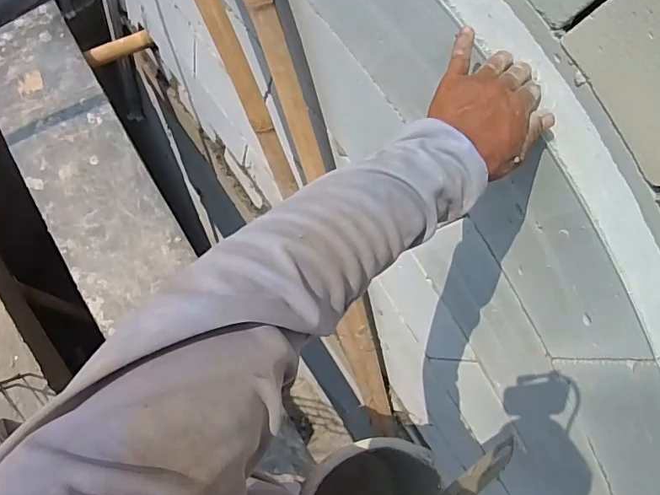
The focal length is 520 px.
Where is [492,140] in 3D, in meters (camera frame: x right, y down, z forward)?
(0.131, -0.086, 0.396)

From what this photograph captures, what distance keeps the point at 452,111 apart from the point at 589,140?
7.44 inches

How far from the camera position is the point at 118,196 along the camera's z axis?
1.250 metres

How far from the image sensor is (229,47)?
2.448 ft

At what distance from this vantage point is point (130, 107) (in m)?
2.256

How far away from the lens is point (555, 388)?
26.82 inches

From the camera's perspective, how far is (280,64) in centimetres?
72.0

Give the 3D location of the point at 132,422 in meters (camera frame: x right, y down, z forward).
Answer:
(-0.075, 0.067, 0.180)

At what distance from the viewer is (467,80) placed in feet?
1.356

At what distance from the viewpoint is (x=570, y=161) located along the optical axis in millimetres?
473

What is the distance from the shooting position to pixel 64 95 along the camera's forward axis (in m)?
1.263

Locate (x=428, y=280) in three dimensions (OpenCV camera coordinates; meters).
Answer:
(0.164, 0.053, 0.857)

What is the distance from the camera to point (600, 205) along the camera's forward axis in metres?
0.474

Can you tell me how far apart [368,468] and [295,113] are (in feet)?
2.178
